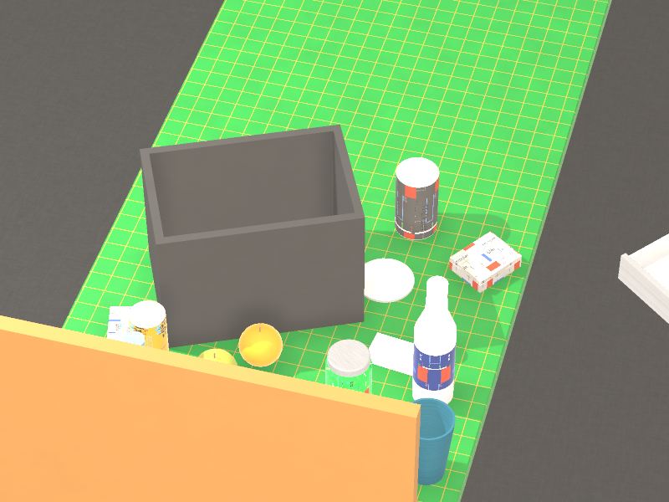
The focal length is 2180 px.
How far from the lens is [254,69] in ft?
12.05

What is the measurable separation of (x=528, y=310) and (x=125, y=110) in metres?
1.06

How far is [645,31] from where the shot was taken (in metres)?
5.11

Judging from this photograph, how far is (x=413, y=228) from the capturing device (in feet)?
11.05

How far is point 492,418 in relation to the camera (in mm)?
4293

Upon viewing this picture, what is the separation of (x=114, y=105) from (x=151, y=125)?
0.11 meters

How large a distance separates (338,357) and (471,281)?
0.34m

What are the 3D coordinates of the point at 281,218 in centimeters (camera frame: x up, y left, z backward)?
(4.9, 8.2, -335.4)

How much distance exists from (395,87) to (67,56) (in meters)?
1.60

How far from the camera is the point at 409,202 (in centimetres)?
333.1

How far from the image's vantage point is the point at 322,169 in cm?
329.5

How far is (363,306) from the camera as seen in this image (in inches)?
127.90

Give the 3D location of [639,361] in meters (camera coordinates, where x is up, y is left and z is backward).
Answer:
(-0.221, -0.614, -4.397)

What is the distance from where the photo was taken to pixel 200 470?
2.59 m

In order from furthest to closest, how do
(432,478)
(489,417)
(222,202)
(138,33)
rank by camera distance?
(138,33)
(489,417)
(222,202)
(432,478)

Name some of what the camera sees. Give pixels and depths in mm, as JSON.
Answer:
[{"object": "coaster", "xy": [387, 280], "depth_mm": 3326}, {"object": "box", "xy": [392, 353], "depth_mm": 3197}]

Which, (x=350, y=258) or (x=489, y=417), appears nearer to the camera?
(x=350, y=258)

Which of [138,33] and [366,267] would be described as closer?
[366,267]
